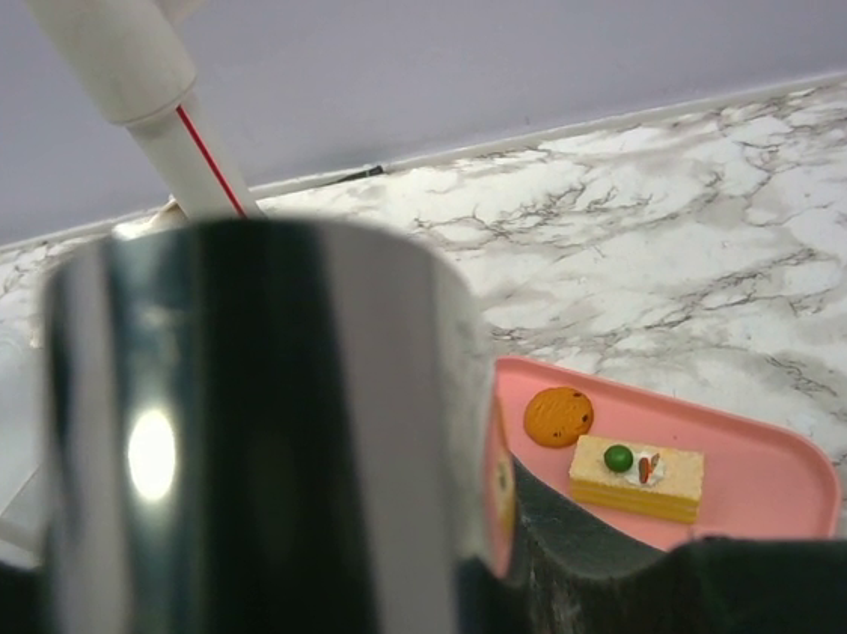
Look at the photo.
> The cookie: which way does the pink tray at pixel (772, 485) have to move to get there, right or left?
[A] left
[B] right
[A]
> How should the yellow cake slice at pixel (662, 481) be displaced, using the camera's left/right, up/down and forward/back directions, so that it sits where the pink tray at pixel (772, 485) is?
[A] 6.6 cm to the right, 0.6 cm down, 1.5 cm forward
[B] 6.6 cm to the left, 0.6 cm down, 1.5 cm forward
[A]
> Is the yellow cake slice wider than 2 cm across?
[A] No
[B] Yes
[B]
